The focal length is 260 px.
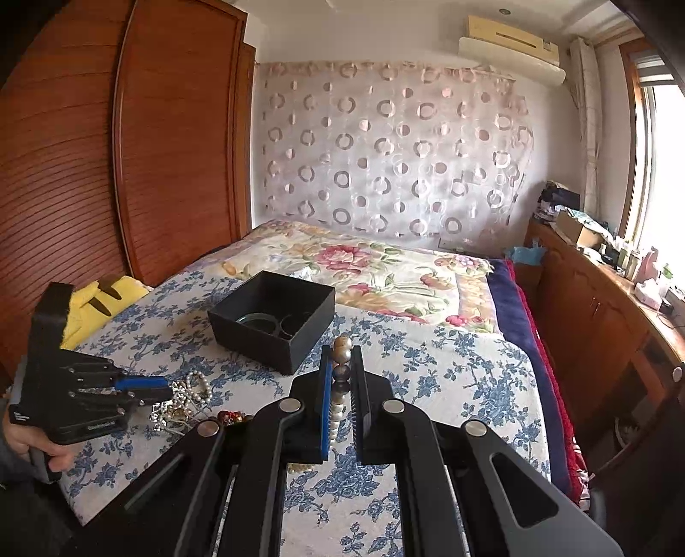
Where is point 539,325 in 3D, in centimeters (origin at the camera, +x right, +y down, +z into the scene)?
(132.2, 24.6, 138.8)

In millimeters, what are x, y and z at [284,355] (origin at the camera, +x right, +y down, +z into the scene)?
(-62, 73, 281)

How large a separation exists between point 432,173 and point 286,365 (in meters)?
1.984

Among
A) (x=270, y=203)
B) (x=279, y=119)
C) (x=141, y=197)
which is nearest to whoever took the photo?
(x=141, y=197)

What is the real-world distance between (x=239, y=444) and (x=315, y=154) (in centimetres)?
226.9

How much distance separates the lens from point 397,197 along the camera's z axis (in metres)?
2.000

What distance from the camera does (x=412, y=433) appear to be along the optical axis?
66 mm

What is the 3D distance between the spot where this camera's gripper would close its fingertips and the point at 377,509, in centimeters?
15.7

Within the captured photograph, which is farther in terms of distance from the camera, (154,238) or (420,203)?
(420,203)

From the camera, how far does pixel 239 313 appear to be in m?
0.365

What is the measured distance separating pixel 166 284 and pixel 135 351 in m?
0.205

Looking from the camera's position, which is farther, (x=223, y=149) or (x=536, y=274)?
(x=536, y=274)

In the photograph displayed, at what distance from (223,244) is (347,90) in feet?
5.034

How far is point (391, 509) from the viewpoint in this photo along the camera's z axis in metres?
0.163

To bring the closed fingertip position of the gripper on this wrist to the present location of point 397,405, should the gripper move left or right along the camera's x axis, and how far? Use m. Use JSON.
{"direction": "right", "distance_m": 0.017}

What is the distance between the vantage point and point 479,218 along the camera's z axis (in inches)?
72.72

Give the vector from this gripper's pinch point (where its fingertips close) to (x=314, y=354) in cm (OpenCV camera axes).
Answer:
(-3.6, 4.8, 20.4)

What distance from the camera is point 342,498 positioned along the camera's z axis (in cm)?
17.4

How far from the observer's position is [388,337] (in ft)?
1.198

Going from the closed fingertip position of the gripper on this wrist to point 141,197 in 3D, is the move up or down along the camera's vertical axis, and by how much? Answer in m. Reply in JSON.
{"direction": "up", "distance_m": 0.392}

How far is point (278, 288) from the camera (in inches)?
15.74

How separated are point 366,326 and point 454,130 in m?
1.931

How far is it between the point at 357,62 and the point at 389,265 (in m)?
1.717

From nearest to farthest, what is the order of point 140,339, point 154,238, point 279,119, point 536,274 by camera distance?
point 140,339 → point 154,238 → point 536,274 → point 279,119

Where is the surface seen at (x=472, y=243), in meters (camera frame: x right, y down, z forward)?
(1.074, -0.373, 1.945)

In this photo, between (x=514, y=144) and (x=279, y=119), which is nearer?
(x=514, y=144)

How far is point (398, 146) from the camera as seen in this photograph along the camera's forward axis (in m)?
1.802
